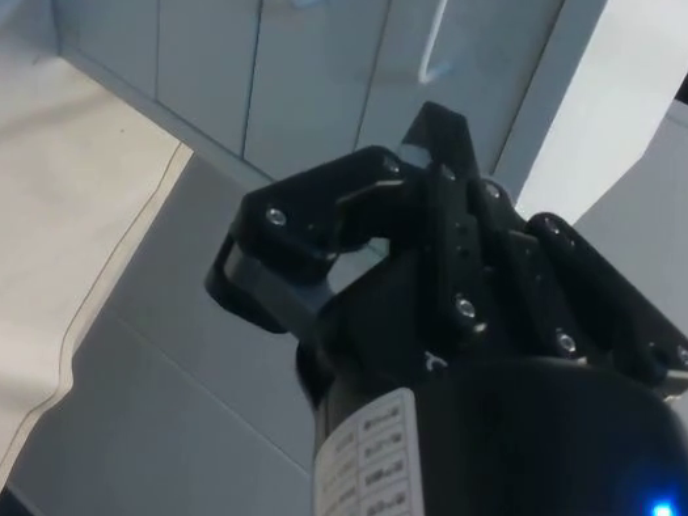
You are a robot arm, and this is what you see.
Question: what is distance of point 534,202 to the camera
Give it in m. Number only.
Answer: 0.39

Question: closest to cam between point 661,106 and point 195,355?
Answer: point 661,106

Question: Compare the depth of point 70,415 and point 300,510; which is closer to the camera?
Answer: point 300,510

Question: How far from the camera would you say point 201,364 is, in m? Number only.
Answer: 1.42

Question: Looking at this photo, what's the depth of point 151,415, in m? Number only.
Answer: 1.49

